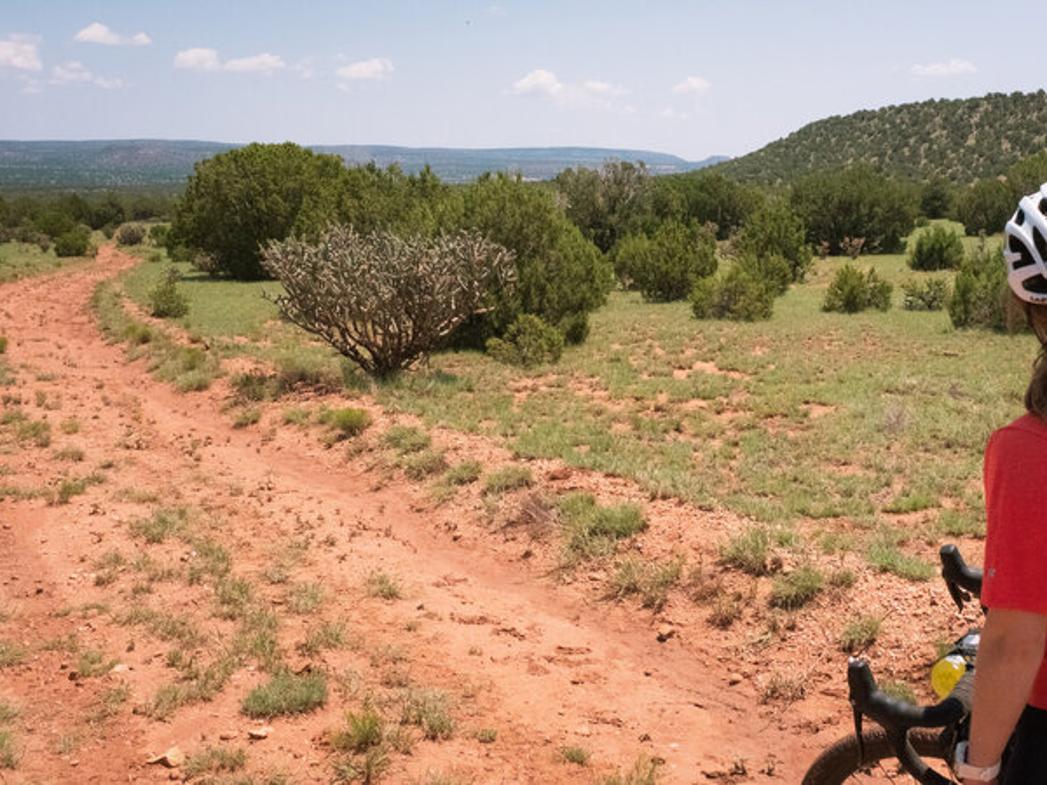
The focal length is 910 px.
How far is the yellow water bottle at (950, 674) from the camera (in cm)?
218.2
